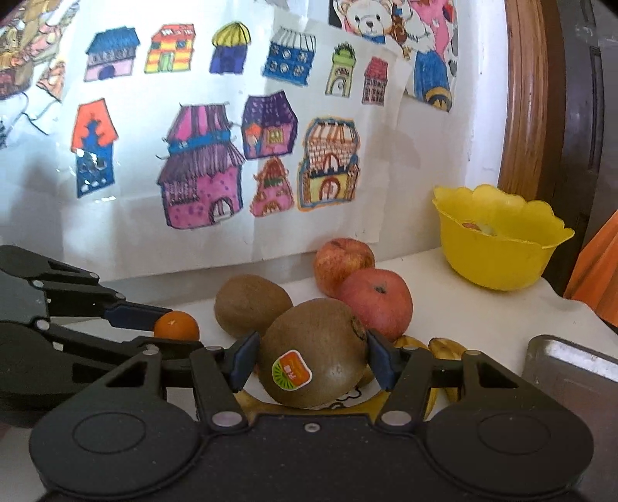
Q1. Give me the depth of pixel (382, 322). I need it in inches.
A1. 8.5 in

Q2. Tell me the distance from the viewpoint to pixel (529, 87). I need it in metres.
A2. 0.304 m

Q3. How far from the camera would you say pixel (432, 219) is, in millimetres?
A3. 448 mm

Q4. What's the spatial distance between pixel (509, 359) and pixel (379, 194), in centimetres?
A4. 25.2 cm

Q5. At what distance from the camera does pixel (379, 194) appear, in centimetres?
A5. 36.0 cm

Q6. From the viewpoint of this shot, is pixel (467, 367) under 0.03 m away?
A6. Nope

